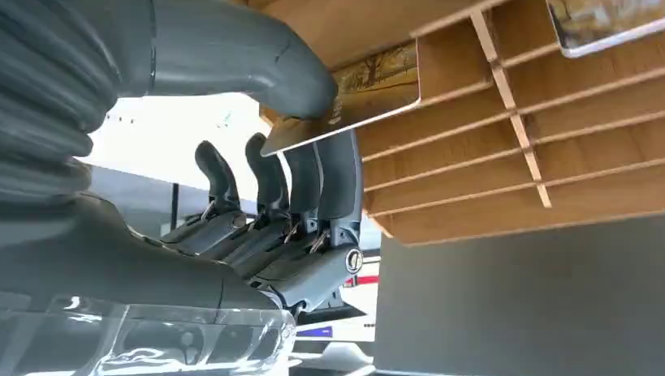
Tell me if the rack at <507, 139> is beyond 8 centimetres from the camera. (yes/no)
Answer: yes
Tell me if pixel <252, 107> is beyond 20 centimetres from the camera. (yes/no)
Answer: yes
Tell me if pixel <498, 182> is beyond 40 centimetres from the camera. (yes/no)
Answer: no
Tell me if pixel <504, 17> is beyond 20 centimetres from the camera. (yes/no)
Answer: no
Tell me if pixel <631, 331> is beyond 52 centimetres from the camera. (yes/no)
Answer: no
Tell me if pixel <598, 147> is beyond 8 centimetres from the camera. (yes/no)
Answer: yes
